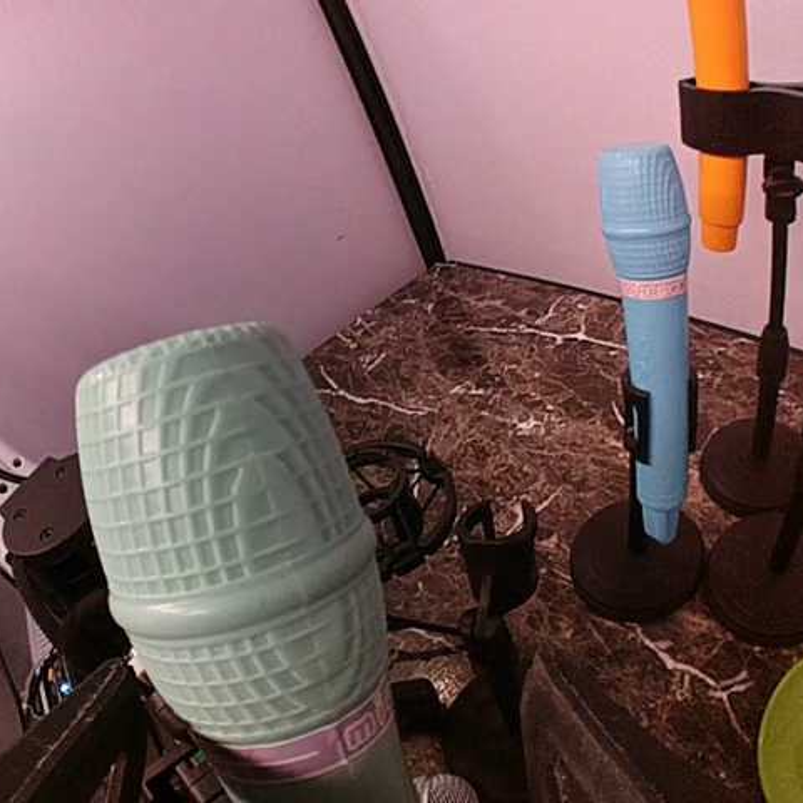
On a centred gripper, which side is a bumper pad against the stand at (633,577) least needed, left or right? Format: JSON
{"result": "left"}

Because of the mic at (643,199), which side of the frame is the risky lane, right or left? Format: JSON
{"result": "right"}

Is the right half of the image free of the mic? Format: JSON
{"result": "no"}

